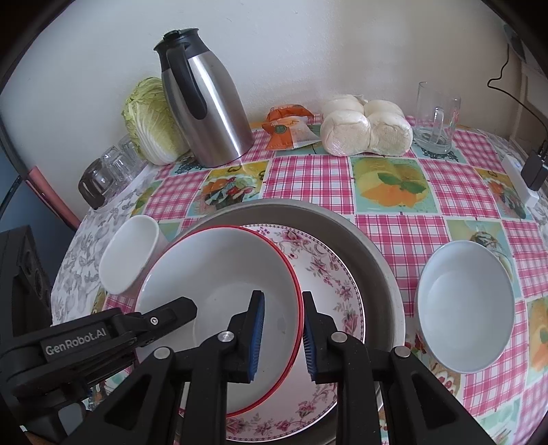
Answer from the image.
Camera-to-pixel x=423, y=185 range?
23.8 cm
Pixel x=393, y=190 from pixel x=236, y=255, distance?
22.3 cm
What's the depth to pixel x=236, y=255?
14.8 cm
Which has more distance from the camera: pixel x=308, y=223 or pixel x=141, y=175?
Pixel x=141, y=175
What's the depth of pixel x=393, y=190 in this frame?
24.6 cm
